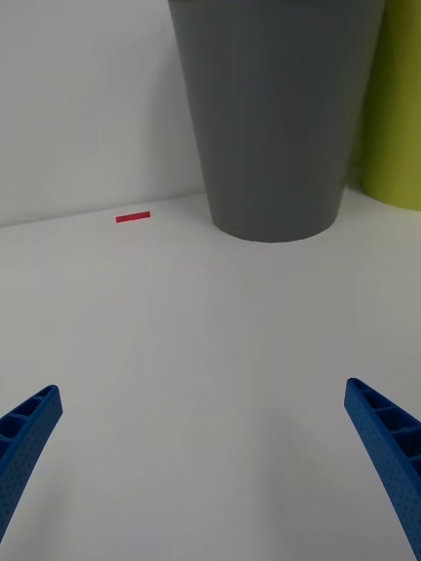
[INFO] the spot at pixel (x=419, y=253) z distance from camera (millimeters): 381
[INFO] camera-to-spot at pixel (x=414, y=294) distance (millimeters): 329
[INFO] farthest of the spot at pixel (x=120, y=123) and the spot at pixel (x=348, y=280): spot at pixel (x=120, y=123)
[INFO] depth reading for the spot at pixel (x=259, y=559) (millimeters): 177
[INFO] the spot at pixel (x=230, y=342) distance to camera (millimeters): 301
